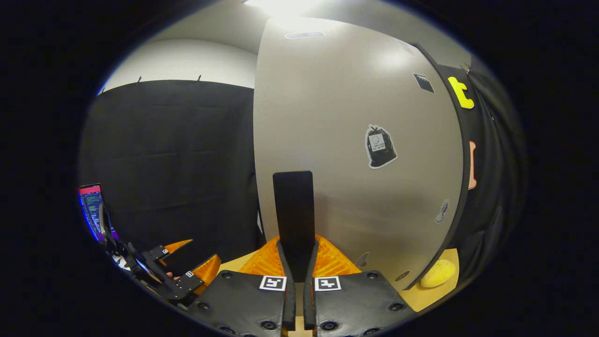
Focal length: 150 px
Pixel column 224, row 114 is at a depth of 77.2 centimeters.
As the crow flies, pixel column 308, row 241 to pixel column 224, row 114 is 93.6 centimeters.
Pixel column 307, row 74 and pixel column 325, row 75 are 2.9 centimeters apart.
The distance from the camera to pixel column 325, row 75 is 16.0 centimeters.
